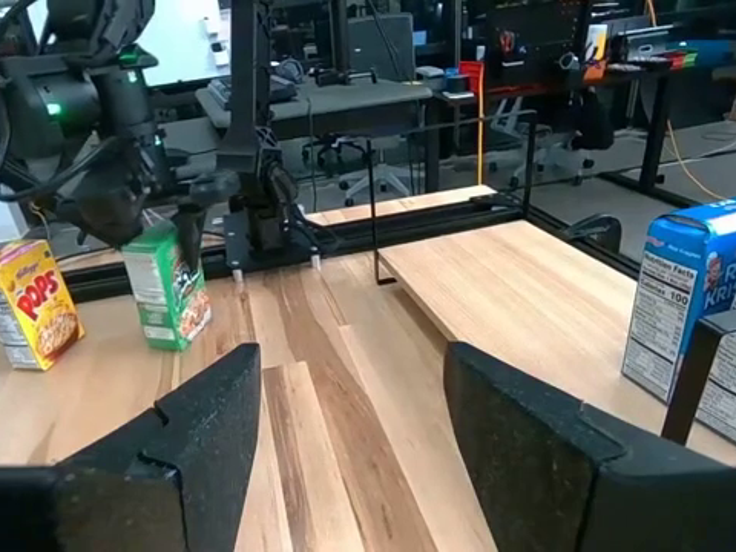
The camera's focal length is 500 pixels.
Rotate the picture 90 degrees anticlockwise: which edge, bottom or top, is the blue cereal box at pixel (706, 238) now closer to? Answer in JSON. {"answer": "top"}
Pushing the green cereal box at pixel (167, 284) leftward: does that bring it nearer the image centre? Answer in JSON. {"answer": "no"}
If you cut the picture in two and binned the half without the blue cereal box at pixel (706, 238), which half, left or right, did you bin? Answer in JSON. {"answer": "left"}
